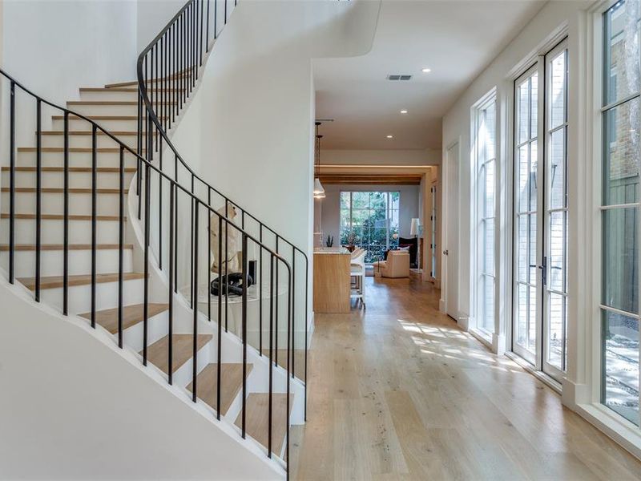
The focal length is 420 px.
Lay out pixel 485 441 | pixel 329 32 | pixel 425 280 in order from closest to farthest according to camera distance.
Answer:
1. pixel 485 441
2. pixel 329 32
3. pixel 425 280

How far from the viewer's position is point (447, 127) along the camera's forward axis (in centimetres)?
604

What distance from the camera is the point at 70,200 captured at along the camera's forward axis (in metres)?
2.86

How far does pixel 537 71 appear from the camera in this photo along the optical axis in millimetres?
3418

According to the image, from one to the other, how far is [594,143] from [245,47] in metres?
3.31

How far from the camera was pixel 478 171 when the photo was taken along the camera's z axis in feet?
15.9

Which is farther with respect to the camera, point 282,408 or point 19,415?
point 282,408

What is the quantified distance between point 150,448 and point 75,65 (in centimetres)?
375

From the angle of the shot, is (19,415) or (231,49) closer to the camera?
(19,415)

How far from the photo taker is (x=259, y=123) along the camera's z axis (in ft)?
14.1

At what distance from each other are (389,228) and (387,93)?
10.0 m

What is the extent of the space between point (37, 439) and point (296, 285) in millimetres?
2667

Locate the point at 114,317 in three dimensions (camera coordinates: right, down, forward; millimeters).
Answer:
(-1067, 398, 2231)

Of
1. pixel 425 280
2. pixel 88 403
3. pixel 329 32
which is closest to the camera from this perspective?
pixel 88 403

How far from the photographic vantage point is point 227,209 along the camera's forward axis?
353 centimetres

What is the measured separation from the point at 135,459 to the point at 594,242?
278 cm

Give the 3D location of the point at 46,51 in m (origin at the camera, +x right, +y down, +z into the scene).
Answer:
(-2.30, -1.59, 3.63)

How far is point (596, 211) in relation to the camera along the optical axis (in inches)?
101

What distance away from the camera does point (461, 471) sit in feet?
6.59

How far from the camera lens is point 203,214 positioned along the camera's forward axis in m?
4.27

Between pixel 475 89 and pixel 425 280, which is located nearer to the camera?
pixel 475 89

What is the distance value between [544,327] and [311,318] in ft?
8.04

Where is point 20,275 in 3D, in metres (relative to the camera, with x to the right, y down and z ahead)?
(-1.60, 0.19, 2.31)
